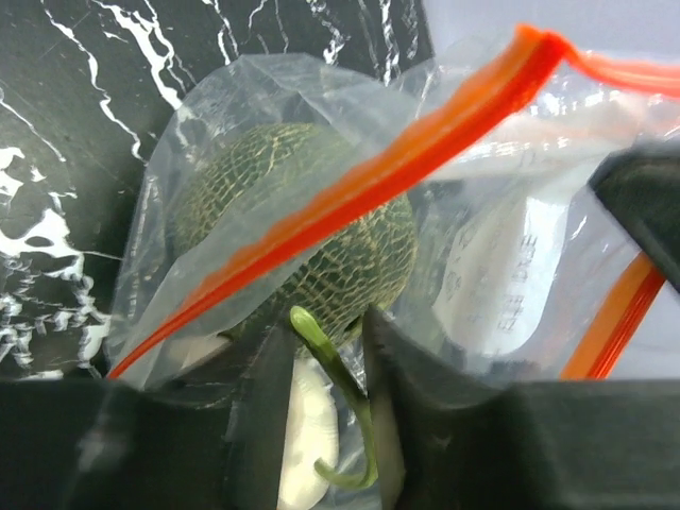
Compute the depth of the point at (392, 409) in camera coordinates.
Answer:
6 centimetres
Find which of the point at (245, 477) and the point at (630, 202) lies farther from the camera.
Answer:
the point at (630, 202)
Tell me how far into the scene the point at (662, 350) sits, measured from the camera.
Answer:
58 centimetres
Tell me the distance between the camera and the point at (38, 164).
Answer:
18 centimetres
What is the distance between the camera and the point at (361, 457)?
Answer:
35 centimetres
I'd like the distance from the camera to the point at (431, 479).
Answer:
5 centimetres
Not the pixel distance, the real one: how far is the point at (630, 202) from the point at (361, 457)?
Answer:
31 centimetres
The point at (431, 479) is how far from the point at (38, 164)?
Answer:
20 centimetres
